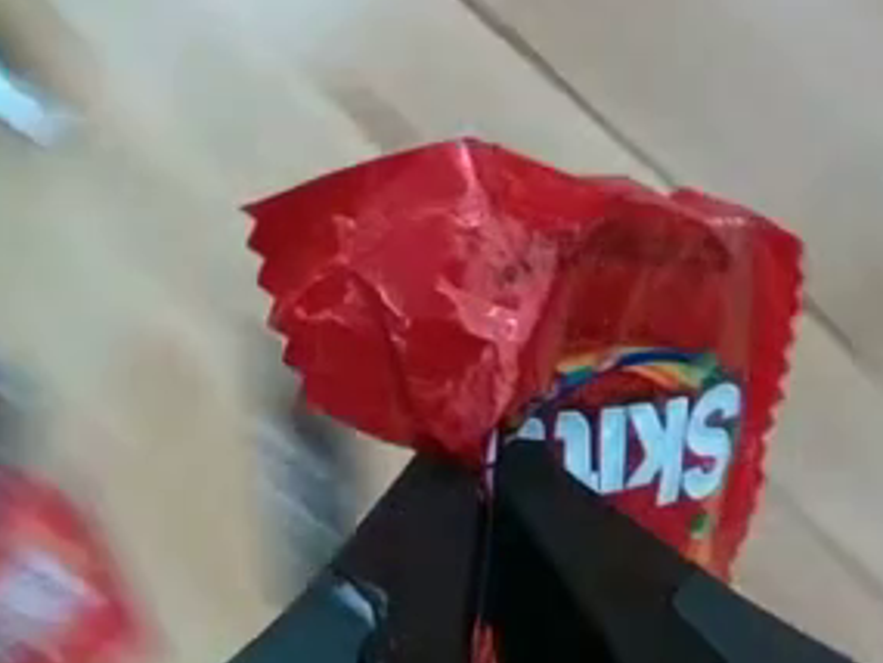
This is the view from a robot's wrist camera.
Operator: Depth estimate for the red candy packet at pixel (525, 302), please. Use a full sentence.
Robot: From where the picture was taken, the red candy packet at pixel (525, 302) is about 10.1 centimetres away.
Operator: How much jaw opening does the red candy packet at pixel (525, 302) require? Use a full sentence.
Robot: For the red candy packet at pixel (525, 302), the width is 3.2 centimetres.
